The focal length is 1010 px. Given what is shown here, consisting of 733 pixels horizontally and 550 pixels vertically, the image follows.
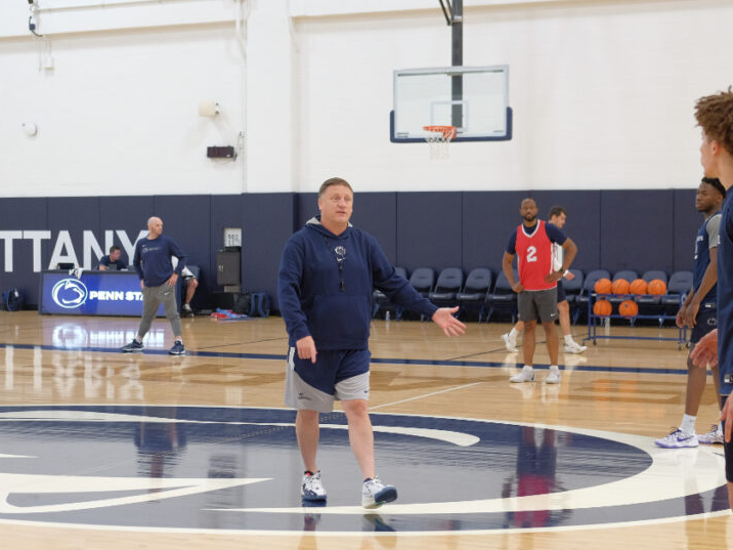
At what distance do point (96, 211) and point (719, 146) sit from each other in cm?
1988

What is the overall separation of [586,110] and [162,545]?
50.6 feet

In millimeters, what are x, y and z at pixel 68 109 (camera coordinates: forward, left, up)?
(22218, 6583, 3659)

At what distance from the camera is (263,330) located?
1745 centimetres

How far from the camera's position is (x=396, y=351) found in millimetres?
13944

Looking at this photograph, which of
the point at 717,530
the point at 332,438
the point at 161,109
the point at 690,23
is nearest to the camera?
the point at 717,530

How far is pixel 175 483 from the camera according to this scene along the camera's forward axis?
19.4ft

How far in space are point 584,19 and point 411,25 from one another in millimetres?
3288

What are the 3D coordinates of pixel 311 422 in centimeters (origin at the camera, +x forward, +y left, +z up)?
(550, 30, -80)

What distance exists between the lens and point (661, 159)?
1825 cm

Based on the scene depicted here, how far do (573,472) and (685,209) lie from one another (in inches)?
505

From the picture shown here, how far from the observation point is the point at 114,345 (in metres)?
14.6

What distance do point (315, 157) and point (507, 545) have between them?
16159mm

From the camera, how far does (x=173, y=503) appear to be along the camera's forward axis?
5.46 m

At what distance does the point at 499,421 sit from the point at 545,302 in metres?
2.64

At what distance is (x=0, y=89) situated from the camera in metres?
22.7

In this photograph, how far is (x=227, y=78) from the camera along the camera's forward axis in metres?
20.9

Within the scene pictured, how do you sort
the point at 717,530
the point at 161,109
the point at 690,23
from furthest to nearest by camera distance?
the point at 161,109 > the point at 690,23 > the point at 717,530

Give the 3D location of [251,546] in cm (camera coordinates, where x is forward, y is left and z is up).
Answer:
(466, 53, -125)

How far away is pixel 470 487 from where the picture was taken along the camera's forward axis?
5.89 meters

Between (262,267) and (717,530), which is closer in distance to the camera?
(717,530)

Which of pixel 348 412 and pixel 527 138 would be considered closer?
pixel 348 412
